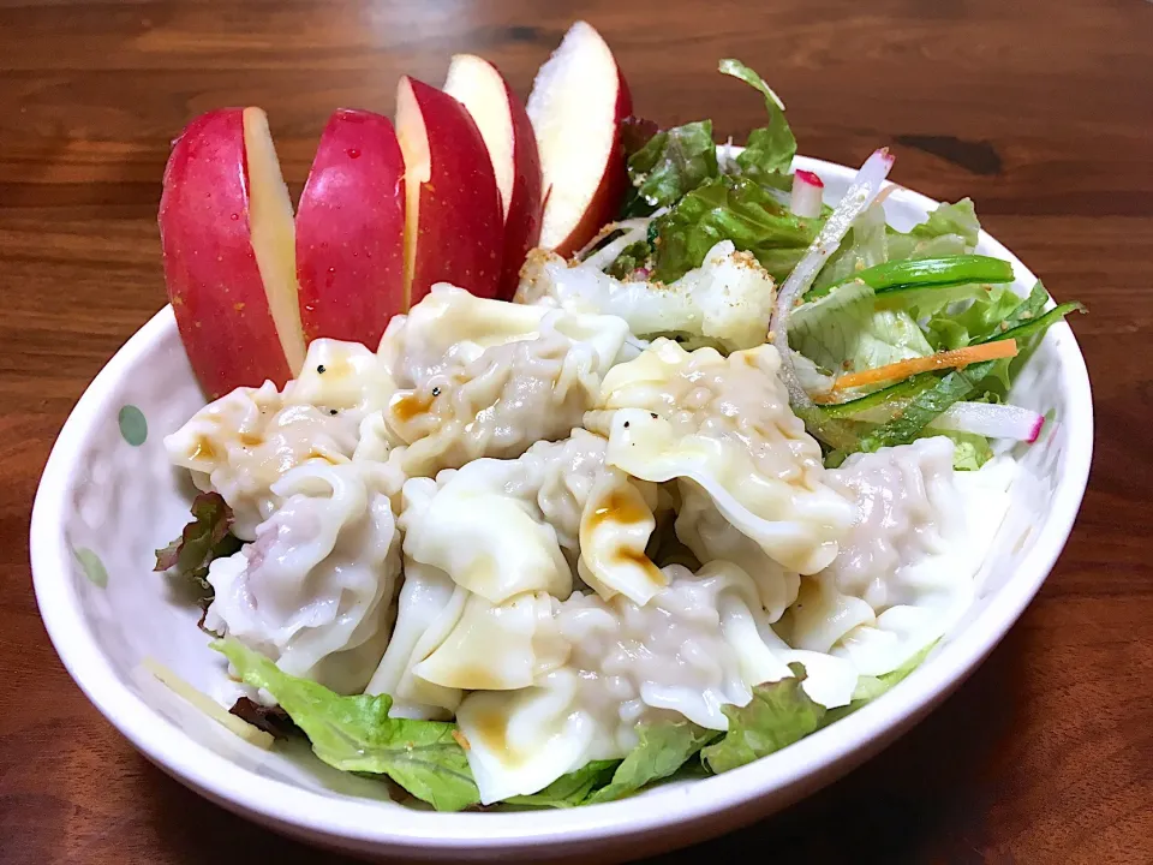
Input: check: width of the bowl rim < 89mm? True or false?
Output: false
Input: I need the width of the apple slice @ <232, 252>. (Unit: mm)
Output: 29mm
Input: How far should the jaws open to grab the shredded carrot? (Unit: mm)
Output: 3mm
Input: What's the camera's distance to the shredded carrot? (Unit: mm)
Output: 320mm
